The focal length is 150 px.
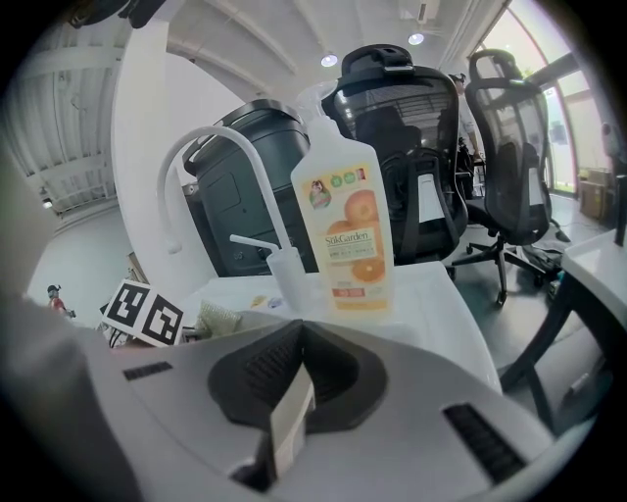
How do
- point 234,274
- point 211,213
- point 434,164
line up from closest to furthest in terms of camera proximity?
point 434,164
point 211,213
point 234,274

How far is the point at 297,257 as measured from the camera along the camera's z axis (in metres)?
0.238

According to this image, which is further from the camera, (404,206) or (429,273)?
(404,206)

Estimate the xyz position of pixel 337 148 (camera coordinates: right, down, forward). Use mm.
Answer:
(31, -103, 132)

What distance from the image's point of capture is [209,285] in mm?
492

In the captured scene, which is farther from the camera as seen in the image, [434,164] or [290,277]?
[434,164]

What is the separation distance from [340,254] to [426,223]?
0.470m

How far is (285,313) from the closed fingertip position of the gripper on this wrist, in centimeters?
17.8

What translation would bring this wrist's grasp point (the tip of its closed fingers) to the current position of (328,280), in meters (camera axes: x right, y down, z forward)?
(0.035, -0.012, 0.085)

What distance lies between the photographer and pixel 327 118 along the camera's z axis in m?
0.134

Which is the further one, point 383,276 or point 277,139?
point 277,139

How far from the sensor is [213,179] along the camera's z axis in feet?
1.629

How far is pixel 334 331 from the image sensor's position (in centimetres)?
8.7

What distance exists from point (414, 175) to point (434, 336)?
49.0 cm

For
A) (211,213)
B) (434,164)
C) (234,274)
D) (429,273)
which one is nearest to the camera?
(429,273)

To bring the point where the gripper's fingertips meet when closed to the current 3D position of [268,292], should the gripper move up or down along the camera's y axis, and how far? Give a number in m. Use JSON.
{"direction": "down", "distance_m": 0.053}

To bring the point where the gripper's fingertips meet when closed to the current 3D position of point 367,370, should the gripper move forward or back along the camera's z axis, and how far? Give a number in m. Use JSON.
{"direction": "back", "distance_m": 0.056}

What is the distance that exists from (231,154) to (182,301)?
1.836 ft

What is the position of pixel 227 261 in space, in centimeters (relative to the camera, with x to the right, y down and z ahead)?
(-36.0, 5.1, 62.0)

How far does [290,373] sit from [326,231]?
0.138m

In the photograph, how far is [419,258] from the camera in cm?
47.6

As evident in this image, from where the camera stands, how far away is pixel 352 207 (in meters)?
0.144

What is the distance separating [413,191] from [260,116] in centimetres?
56.7

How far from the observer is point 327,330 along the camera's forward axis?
0.089 meters

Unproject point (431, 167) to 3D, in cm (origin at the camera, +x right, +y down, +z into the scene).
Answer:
(41.8, -27.9, 37.2)

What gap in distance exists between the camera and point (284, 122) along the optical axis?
0.405 m

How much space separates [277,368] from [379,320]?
16.3cm
